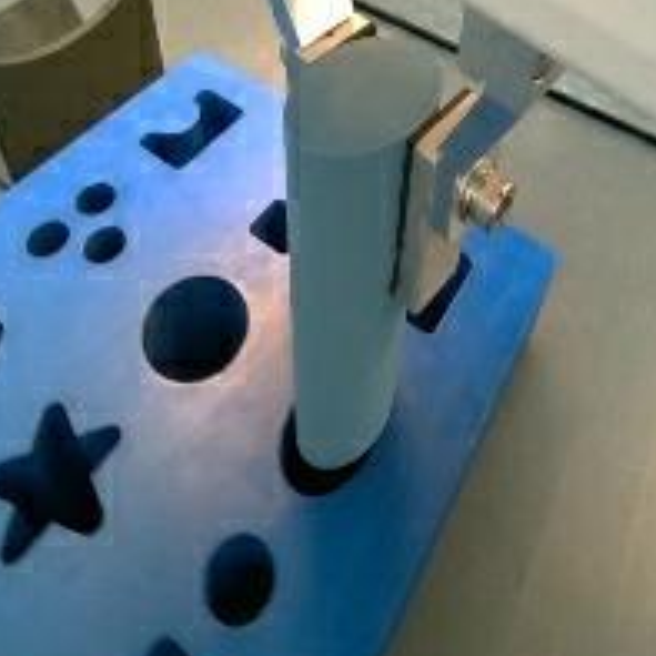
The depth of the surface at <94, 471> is 7.6 inches.
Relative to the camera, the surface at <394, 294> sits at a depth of 5.5 inches.
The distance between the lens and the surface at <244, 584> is 7.1 inches.
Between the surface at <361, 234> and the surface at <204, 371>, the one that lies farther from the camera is the surface at <204, 371>.
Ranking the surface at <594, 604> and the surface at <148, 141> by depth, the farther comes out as the surface at <148, 141>.
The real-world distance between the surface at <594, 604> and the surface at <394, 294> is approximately 5.8 inches.
